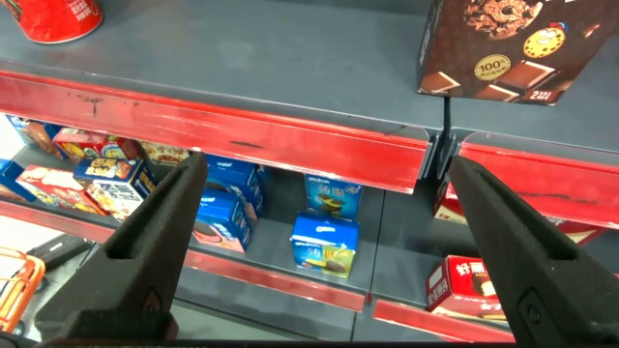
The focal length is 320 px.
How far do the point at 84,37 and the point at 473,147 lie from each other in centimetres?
34.2

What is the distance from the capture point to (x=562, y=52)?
0.594 feet

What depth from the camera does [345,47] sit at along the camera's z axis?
26.4 cm

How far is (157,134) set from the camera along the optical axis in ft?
0.858

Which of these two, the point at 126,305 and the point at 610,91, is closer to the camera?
the point at 126,305

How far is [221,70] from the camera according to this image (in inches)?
9.99

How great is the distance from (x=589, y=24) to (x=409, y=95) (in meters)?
0.100

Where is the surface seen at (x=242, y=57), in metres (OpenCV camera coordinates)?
(-0.054, -0.097, 0.262)

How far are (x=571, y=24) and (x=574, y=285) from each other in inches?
6.59

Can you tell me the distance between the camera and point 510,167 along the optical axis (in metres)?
0.200

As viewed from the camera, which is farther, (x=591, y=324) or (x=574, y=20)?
(x=574, y=20)

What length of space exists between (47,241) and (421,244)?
125.9cm

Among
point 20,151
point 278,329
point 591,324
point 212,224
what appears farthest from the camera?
point 278,329

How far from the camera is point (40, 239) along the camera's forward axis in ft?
3.694

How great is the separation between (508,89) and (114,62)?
11.95 inches

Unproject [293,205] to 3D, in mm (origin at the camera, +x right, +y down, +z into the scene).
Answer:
(-28, 63, 631)

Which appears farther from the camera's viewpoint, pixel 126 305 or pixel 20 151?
pixel 20 151

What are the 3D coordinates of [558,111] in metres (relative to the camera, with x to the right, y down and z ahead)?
(0.168, -0.042, 0.209)

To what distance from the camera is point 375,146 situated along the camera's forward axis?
215mm

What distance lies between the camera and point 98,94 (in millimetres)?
250

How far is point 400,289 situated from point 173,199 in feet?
1.738

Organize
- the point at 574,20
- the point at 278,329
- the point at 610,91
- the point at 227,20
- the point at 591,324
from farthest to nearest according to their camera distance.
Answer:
the point at 278,329 → the point at 227,20 → the point at 610,91 → the point at 574,20 → the point at 591,324

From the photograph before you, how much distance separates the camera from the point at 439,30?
18.6cm
